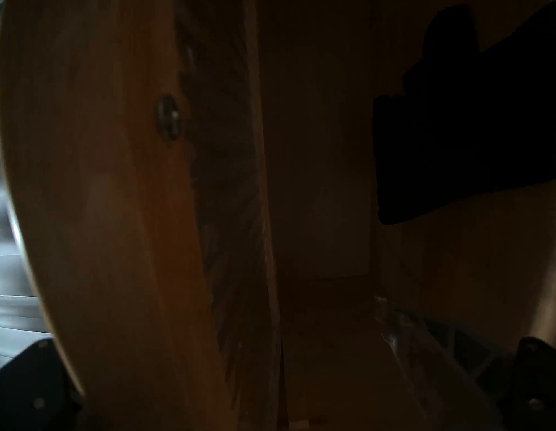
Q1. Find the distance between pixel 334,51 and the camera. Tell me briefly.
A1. 32.2cm from the camera.

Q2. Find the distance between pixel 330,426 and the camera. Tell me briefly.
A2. 16.2cm from the camera.

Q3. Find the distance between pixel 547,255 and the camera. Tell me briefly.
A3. 11.1cm from the camera.

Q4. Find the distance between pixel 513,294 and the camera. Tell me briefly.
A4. 13.3cm from the camera.

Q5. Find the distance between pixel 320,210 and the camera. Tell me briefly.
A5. 36.0cm from the camera.

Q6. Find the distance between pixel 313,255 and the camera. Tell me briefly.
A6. 36.9cm from the camera.

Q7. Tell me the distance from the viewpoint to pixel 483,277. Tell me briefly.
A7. Maybe 16.1cm.

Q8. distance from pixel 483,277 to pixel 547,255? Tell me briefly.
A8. Straight line: 5.4cm.

